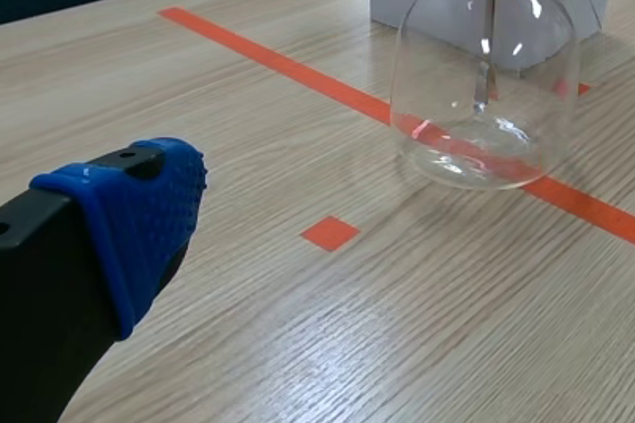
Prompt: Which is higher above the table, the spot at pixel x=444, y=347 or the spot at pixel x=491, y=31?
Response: The spot at pixel x=491, y=31 is higher.

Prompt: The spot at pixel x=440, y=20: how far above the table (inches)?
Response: It's 3.4 inches up.

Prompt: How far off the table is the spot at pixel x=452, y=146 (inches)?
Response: It's 1.3 inches up.

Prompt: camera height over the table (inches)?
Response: It's 7.2 inches up.

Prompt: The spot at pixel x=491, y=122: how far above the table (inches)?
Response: It's 1.9 inches up.

